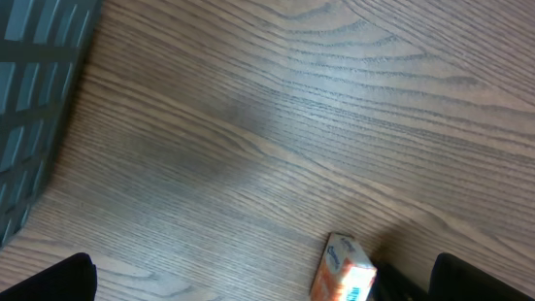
[request] how far forward along the tool axis is the orange Kleenex tissue pack at pixel 346,272 relative to the finger tips
In centimeters, please.
[reply] 11.7 cm
[request] Give the horizontal offset in the image from the fingertips to the orange Kleenex tissue pack at pixel 346,272. In centimeters, please.
[reply] 7.2 cm right
[request] How far should the fingers shift up or down, in the wrist frame, to be in line with the orange Kleenex tissue pack at pixel 346,272, in centimeters?
[reply] 12.0 cm down
